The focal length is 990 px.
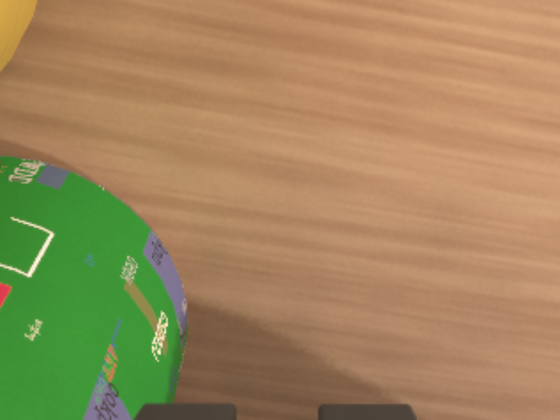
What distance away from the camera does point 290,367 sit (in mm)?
204

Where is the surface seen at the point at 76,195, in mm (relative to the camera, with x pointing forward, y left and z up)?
(176, 35, 3)

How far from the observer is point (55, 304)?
0.147m

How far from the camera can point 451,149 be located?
0.183 metres

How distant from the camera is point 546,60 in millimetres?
175

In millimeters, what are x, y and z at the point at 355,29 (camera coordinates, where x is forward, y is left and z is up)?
(175, -13, 32)

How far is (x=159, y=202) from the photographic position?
190mm

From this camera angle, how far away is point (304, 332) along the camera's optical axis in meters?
0.201

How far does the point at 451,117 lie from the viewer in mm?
181

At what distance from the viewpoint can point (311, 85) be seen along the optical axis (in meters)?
0.179

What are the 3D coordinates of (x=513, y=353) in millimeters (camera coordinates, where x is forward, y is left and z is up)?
(201, -48, -30)

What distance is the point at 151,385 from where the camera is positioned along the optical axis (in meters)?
0.159
